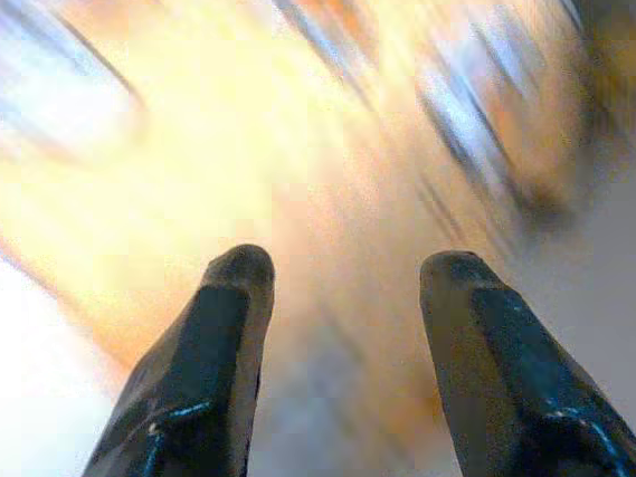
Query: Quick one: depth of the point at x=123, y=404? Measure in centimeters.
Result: 6.3 cm.
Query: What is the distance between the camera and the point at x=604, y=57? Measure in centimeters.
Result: 85.2 cm.
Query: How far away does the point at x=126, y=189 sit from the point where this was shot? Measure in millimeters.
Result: 248 mm.
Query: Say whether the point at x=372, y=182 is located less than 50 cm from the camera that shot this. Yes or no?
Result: Yes.
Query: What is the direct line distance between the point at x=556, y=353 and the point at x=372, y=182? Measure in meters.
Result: 0.265 m.
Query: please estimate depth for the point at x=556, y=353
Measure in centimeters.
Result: 6.4 cm.
